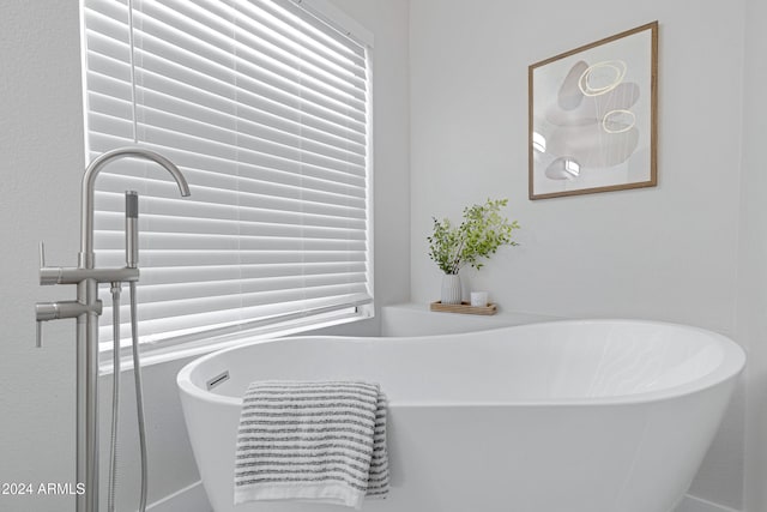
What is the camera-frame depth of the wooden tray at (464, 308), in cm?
214.3
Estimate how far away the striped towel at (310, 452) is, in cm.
90.3
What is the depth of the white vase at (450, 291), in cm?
223.0
